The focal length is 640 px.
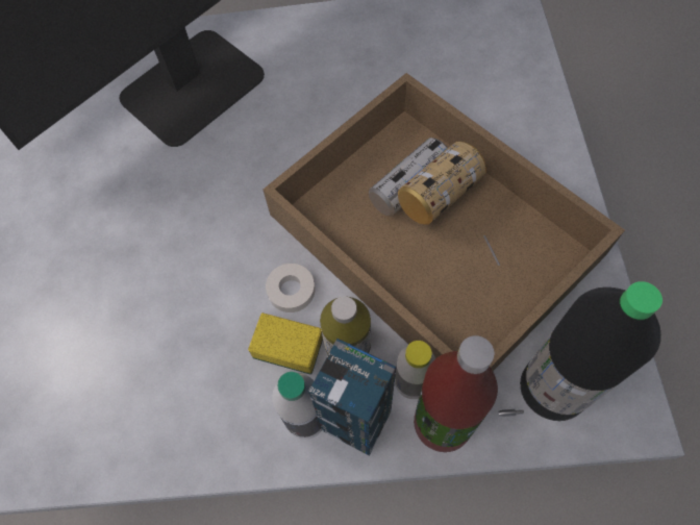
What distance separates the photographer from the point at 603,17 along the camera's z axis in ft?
6.77

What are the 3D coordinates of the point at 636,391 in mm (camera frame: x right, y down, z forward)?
(373, 168, 855)

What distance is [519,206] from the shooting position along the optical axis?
3.205 feet

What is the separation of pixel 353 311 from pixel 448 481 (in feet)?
2.81

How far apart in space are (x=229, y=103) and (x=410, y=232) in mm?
389

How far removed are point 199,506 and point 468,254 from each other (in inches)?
36.70

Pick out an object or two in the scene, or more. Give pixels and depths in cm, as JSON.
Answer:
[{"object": "bottle", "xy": [413, 369], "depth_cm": 76.4}, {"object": "monitor", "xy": [83, 54], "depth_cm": 88.6}, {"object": "box", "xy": [353, 396], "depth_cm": 64.9}]

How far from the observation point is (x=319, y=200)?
3.260ft

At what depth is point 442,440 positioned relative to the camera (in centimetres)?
75.8

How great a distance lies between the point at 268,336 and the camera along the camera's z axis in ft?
2.83

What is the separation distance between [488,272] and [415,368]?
237mm

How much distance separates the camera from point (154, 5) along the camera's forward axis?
92.7 centimetres

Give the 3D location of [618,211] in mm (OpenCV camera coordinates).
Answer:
(720, -136, 1760)

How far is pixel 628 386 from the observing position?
2.814 feet

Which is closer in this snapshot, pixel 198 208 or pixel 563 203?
pixel 563 203

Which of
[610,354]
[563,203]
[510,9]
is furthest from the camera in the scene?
[510,9]

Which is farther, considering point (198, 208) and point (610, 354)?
point (198, 208)

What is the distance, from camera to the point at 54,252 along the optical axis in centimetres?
97.2
